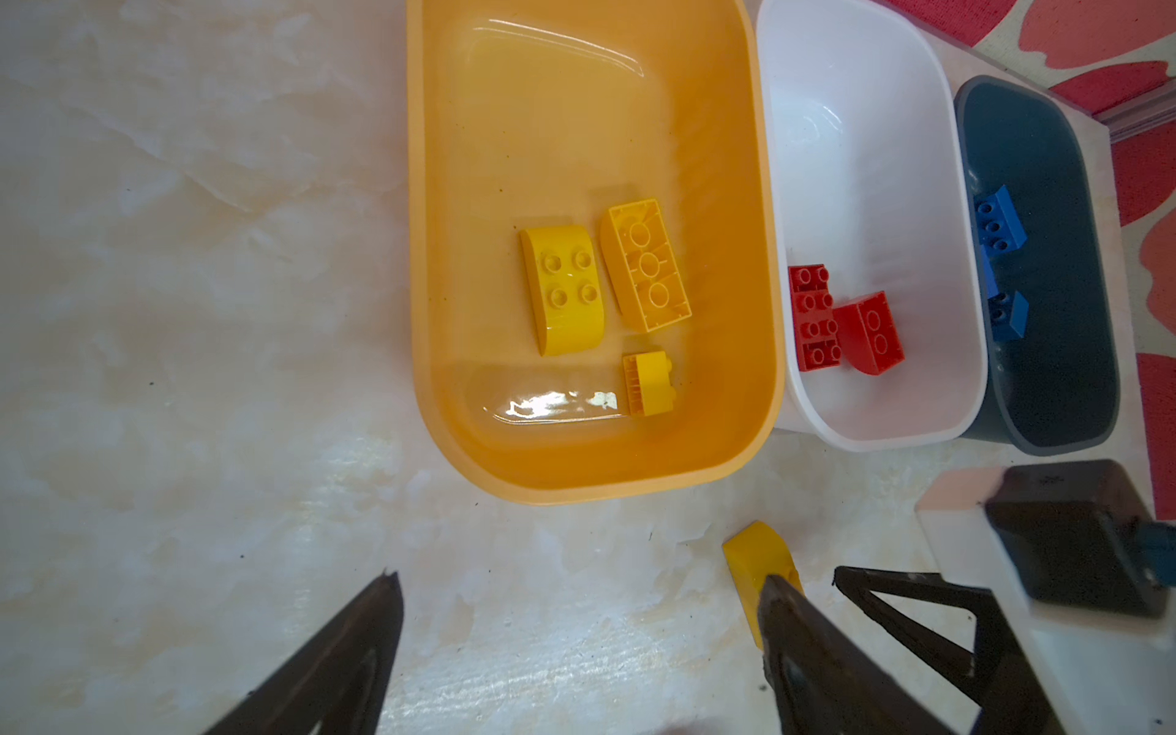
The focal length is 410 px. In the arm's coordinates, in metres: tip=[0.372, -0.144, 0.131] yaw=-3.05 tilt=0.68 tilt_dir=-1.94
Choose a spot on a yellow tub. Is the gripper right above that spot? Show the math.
Yellow tub: at (417, 255)
Spot straight below the gripper: (493, 501)
Gap right in the image ≈ -0.039 m
Gap up in the image ≈ 0.091 m
Image right, in the arm's axes = (cos(yaw), sin(yaw)) = (cos(-3.05), sin(-3.05)) = (-0.996, -0.091)
Image up, in the arm's axes = (-sin(yaw), cos(yaw)) = (0.091, -0.996)
Move = gap right × image right + gap up × image up = -0.039 × (-0.996, -0.091) + 0.091 × (0.091, -0.996) = (0.047, -0.087) m
Target = tip + move = (0.372, -0.144) + (0.047, -0.087) = (0.419, -0.231) m
Distance to move = √(0.047² + (-0.087)²) = 0.099 m
Lined up (within 0.02 m)? 0.099 ≥ 0.02, so no
